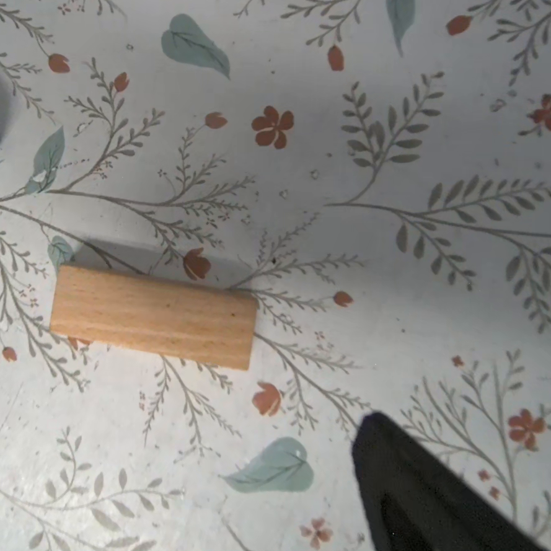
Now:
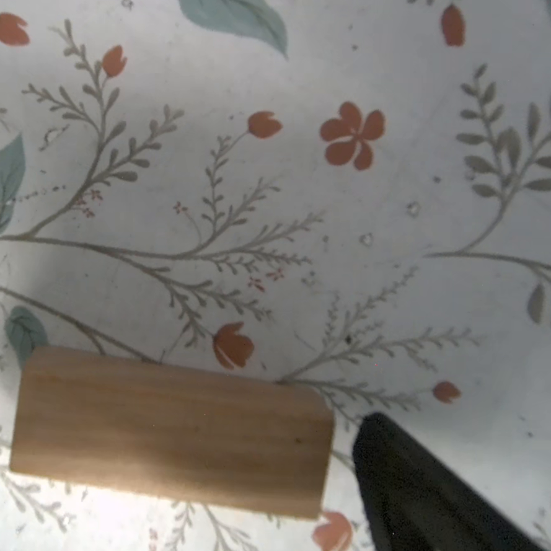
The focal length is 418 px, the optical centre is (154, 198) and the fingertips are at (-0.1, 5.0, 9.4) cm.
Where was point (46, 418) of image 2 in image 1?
[72, 296]
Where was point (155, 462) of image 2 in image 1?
[141, 327]
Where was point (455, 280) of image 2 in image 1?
[345, 221]
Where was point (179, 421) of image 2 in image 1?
[156, 300]
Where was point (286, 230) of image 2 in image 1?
[230, 187]
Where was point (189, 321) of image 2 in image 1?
[168, 247]
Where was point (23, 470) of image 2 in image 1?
[58, 330]
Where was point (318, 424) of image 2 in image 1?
[247, 304]
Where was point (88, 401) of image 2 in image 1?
[100, 286]
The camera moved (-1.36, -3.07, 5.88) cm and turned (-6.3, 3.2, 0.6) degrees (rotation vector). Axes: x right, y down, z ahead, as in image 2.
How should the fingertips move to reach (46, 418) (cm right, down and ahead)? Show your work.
Same point in image 1: (72, 296)
Lens distortion: small
With the camera's turn undone = (72, 296) rotated by (6.3, -3.2, -0.6) degrees = (50, 250)
Parallax in y = 250 - 418 = -168 px
Pixels from centre = 250 - 198 = 52 px
Depth = (focal length · move down - pixels from centre · move ahead) / parallax = (418 · (-3.07) - 52 · 5.88) / (-168) = (-1283.26 - 305.76) / (-168) = -1589.02 / (-168) = 9.5 cm
Right of the camera ≈ -2.4 cm
Down from the camera ≈ 4.7 cm
From the fingertips = (right, down, depth) - fingertips = (-2.4, 4.7, 9.5) - (-0.1, 5.0, 9.4) = (-2.3, -0.3, 0.1) cm
Would closing now pinch that exact spot? maybe
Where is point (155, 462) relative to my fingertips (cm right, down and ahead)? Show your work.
Same point in image 1: (141, 327)
Lens distortion: small
With the camera's turn undone = (141, 327) rotated by (6.3, -3.2, -0.6) degrees = (119, 279)
Parallax in y = 279 - 462 = -183 px
Pixels from centre = 279 - 198 = 81 px
Depth = (focal length · move down - pixels from centre · move ahead) / parallax = (418 · (-3.07) - 81 · 5.88) / (-183) = (-1283.26 - 476.28) / (-183) = -1759.54 / (-183) = 9.6 cm
Right of the camera ≈ 0.0 cm
Down from the camera ≈ 5.7 cm
From the fingertips = (right, down, depth) - fingertips = (0.0, 5.7, 9.6) - (-0.1, 5.0, 9.4) = (0.1, 0.7, 0.2) cm
Would closing now pinch that exact spot? yes
